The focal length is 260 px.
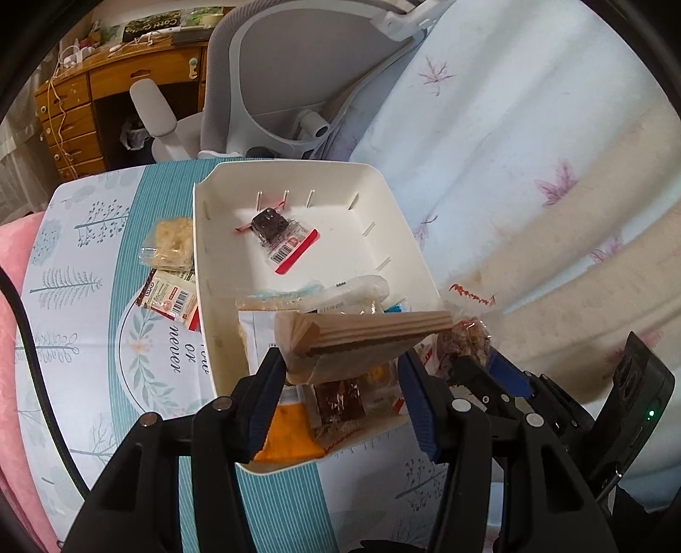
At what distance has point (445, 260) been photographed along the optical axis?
350 mm

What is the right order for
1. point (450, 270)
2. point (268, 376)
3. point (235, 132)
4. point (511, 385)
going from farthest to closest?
point (235, 132)
point (450, 270)
point (511, 385)
point (268, 376)

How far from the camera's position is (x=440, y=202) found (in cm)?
35.7

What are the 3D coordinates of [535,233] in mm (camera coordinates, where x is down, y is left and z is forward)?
(-54, -193, 200)

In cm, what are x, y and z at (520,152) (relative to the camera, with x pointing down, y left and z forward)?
(-14.8, -19.7, 20.4)

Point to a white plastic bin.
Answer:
(204, 264)

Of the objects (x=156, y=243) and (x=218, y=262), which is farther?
(x=218, y=262)

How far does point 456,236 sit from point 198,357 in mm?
351

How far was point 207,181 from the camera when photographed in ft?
0.855

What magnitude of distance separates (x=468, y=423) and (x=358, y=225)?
357 millimetres

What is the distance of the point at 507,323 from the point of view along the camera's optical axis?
25.2 centimetres

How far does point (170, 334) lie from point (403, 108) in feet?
1.525

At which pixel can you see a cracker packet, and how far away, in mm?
[170,243], 247 mm

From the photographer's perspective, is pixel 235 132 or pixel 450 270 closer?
pixel 450 270

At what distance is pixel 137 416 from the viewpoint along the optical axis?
193mm

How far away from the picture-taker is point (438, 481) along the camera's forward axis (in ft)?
0.886

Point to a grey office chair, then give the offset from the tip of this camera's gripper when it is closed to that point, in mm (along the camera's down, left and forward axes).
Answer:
[294,77], offset (-426, 83, 233)

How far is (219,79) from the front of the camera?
265 mm

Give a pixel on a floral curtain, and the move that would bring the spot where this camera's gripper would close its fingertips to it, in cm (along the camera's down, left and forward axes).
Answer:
(532, 170), offset (-15.6, -20.0, 6.4)

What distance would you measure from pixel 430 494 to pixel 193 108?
1.314 meters

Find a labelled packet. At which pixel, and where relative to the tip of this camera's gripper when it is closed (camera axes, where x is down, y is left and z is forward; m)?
[170,298], offset (-0.024, 0.185, 0.115)

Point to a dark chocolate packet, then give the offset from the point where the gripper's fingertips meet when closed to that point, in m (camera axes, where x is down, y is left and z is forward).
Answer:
(273, 230), offset (-0.110, 0.085, 0.194)

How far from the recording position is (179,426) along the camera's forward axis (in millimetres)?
69
